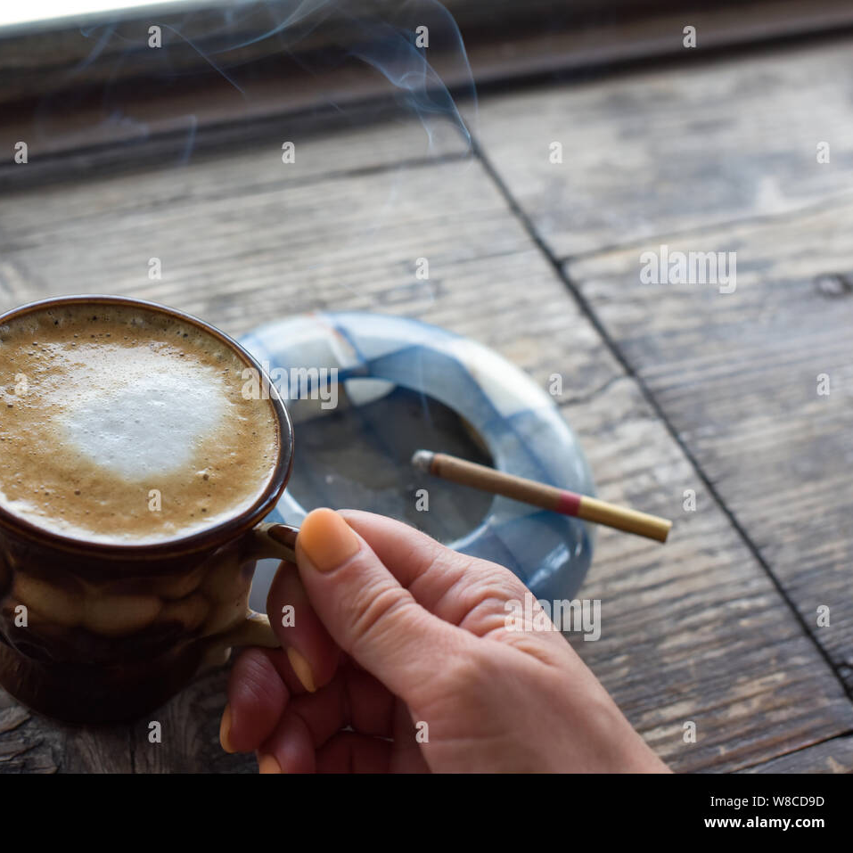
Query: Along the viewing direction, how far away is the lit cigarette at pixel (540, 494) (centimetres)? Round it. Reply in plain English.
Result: The range from the camera to the lit cigarette at pixel (540, 494) is 44 centimeters.
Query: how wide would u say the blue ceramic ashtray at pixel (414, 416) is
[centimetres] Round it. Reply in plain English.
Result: The real width of the blue ceramic ashtray at pixel (414, 416) is roughly 12 centimeters.
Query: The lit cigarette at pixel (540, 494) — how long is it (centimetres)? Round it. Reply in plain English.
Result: Taking its longest dimension, the lit cigarette at pixel (540, 494) measures about 7 centimeters.
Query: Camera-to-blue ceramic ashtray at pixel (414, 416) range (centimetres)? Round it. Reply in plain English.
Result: In this image, the depth of the blue ceramic ashtray at pixel (414, 416) is roughly 49 centimeters.
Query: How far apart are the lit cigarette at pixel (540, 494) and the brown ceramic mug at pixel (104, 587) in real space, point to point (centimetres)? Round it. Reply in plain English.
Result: Straight-line distance, the lit cigarette at pixel (540, 494) to the brown ceramic mug at pixel (104, 587): 14 centimeters.
